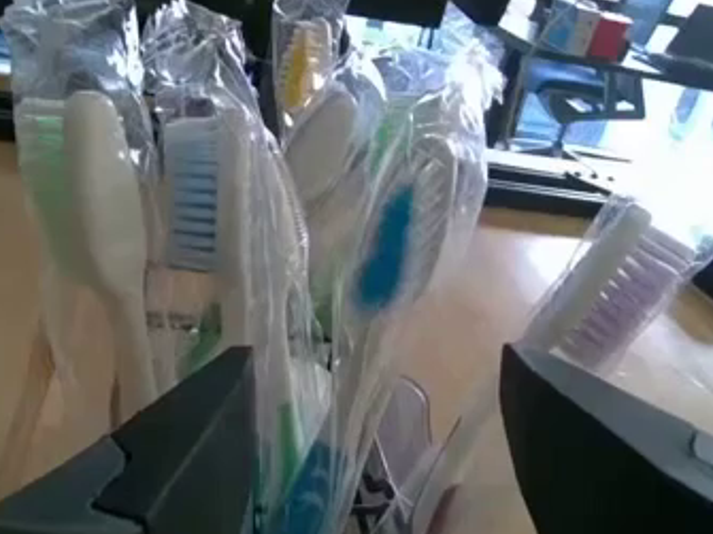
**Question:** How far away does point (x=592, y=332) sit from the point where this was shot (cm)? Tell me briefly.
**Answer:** Around 13.1 centimeters.

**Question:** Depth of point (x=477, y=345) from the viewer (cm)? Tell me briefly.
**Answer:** Depth: 44.1 centimeters.

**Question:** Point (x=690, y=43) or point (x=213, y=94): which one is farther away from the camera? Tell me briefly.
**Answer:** I'd go with point (x=690, y=43).

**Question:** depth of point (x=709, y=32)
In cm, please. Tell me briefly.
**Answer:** I'd say 238.8 centimeters.

